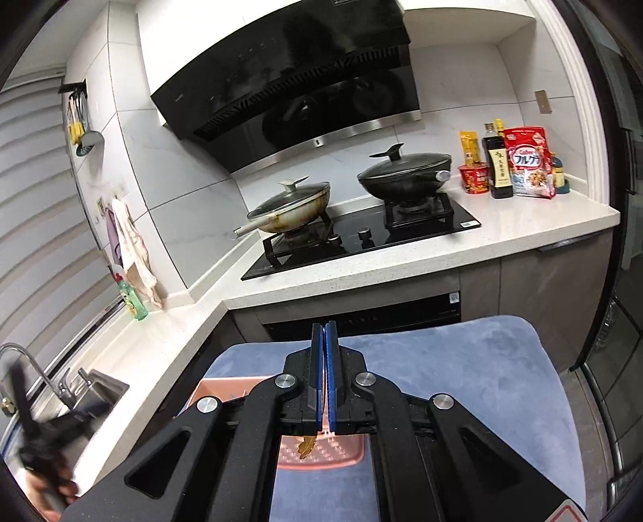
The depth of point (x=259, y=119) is 82.8 centimeters.
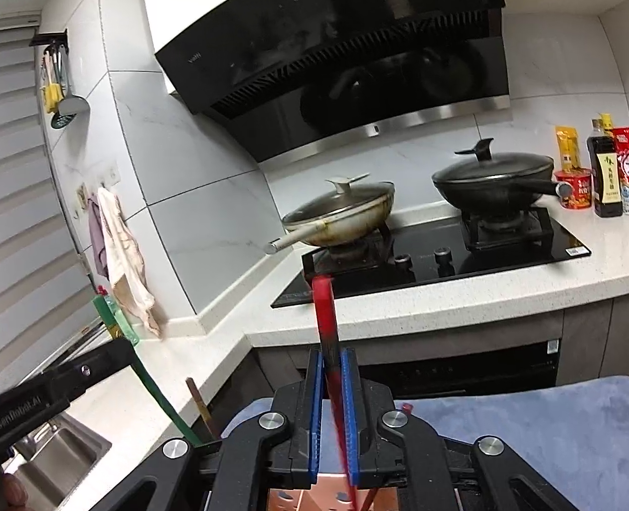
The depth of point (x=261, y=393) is 69.8 centimeters.
